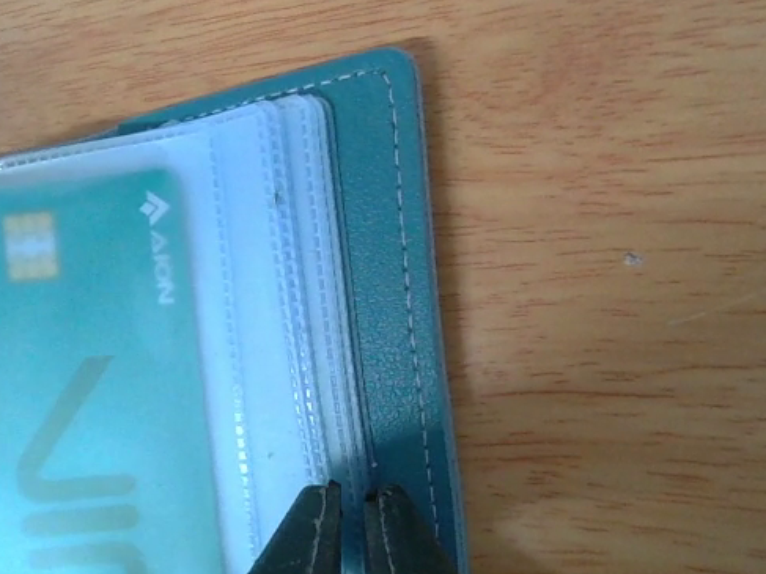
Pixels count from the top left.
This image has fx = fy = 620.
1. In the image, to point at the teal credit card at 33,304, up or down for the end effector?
up
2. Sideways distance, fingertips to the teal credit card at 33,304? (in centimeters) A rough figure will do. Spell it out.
left by five centimetres
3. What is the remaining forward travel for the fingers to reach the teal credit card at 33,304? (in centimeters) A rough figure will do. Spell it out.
two centimetres
